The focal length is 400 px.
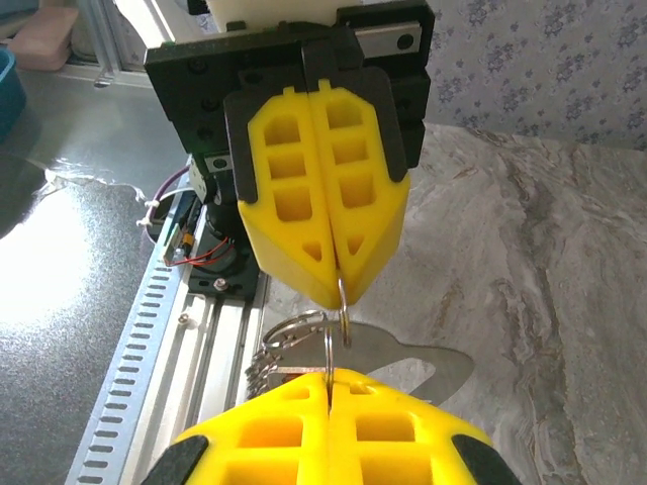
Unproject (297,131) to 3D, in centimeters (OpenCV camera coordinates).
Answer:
(-0.8, -3.4, 12.2)

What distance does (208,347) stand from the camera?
378 millimetres

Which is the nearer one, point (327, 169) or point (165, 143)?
point (327, 169)

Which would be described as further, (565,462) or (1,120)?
(1,120)

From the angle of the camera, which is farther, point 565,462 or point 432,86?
point 432,86

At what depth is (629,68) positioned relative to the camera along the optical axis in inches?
24.51

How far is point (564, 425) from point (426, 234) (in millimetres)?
244

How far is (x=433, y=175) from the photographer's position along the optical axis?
568 mm

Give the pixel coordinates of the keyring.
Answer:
(269, 344)

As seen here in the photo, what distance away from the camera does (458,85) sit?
655 millimetres

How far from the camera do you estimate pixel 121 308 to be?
15.42 inches

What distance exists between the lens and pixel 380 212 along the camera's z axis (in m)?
0.11

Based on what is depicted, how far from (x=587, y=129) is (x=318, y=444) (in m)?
0.84

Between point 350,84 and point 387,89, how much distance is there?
1.2cm

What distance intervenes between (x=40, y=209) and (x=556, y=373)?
59.2cm

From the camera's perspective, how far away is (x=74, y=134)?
52.8 centimetres

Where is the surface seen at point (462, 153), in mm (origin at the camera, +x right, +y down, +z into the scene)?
(213, -139, 609)

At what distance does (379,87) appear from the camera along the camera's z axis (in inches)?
4.86
